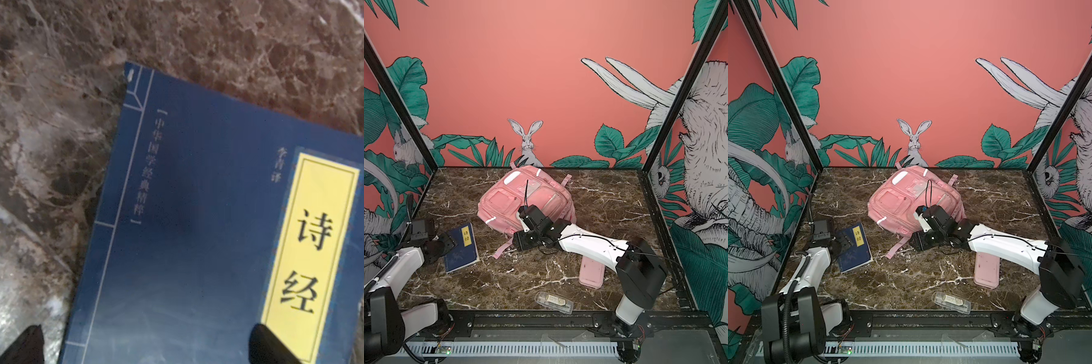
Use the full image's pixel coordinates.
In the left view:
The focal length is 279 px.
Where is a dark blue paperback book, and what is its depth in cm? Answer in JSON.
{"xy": [219, 241], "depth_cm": 12.9}
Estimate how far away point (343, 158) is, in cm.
13.5
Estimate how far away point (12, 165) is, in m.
0.120
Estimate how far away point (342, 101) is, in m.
0.157
